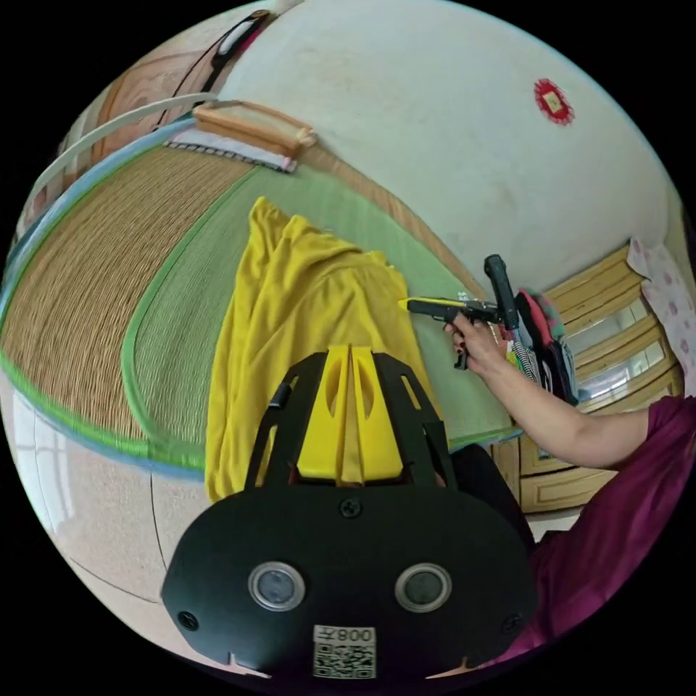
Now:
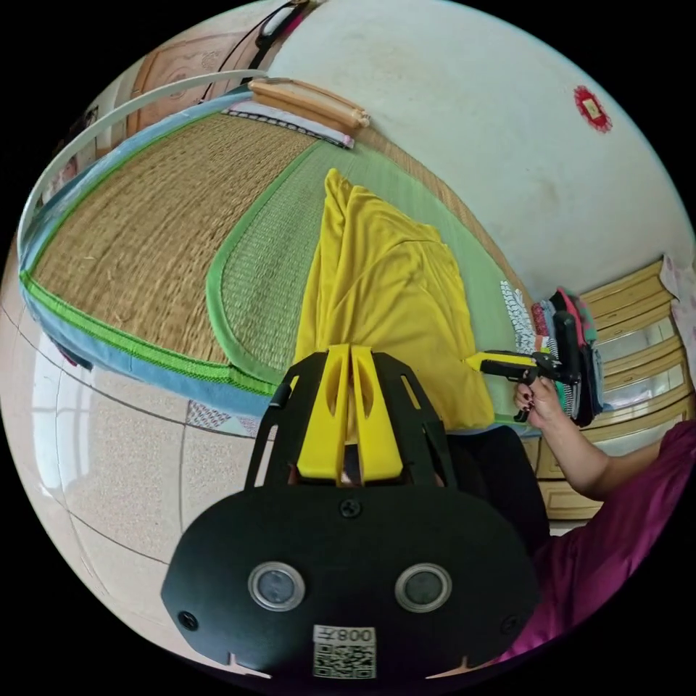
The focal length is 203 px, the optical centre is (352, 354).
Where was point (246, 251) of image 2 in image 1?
[157, 314]
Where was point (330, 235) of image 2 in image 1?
[245, 279]
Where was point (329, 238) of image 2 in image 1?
[243, 283]
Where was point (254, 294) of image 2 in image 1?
[164, 363]
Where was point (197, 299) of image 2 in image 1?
[116, 373]
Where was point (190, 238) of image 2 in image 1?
[109, 305]
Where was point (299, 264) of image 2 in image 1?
[211, 320]
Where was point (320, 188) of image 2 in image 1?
[244, 223]
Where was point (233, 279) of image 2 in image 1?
[144, 348]
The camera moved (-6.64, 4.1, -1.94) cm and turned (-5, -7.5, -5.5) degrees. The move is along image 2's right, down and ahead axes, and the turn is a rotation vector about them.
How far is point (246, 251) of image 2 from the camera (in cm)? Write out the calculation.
In image 1: (157, 314)
Lens distortion: too large to triangulate
Estimated depth ~ 20.5 cm
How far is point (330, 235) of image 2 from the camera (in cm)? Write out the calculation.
In image 1: (245, 279)
Lens distortion: too large to triangulate
Estimated depth ~ 25.9 cm
